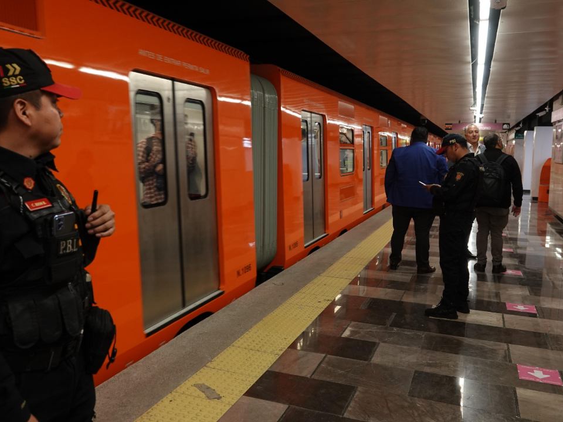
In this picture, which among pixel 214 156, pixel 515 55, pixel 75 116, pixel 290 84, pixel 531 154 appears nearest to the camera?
pixel 75 116

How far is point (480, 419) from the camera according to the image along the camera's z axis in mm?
2673

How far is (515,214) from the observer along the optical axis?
5829 millimetres

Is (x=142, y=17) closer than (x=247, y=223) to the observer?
Yes

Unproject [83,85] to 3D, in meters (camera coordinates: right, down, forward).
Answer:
(-1.19, -0.76, 2.70)

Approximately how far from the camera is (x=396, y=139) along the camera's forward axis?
48.4ft

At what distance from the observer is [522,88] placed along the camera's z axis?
37.0ft

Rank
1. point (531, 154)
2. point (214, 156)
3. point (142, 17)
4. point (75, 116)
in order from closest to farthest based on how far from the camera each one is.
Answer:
1. point (75, 116)
2. point (142, 17)
3. point (214, 156)
4. point (531, 154)

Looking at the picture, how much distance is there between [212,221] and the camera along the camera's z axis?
14.1ft

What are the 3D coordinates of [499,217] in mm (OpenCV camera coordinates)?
(2700, 77, 5863)

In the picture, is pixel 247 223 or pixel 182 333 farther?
pixel 247 223

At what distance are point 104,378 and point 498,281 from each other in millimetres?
4672

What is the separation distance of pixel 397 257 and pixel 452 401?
341 cm

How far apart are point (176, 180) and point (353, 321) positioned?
2034 mm

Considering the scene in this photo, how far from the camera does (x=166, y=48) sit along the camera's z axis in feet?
11.5

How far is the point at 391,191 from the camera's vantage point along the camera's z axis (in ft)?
20.3

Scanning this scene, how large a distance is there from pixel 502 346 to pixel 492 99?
459 inches

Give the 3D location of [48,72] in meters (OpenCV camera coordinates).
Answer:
(-0.72, -0.43, 1.38)

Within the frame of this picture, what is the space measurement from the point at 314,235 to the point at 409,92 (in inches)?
244

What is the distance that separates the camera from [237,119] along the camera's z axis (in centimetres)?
462

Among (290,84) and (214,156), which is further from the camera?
(290,84)

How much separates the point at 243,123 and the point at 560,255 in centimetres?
560

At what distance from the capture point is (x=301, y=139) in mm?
6495
